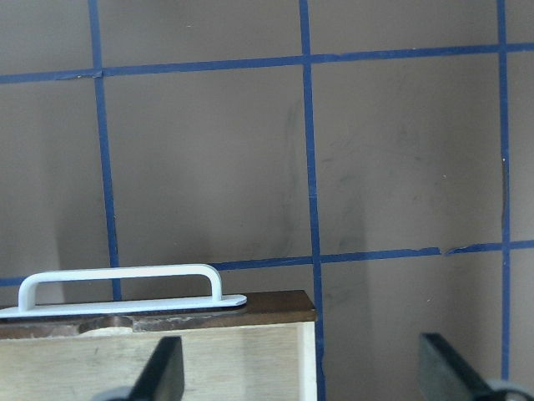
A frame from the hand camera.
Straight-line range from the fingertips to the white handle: 27 cm.
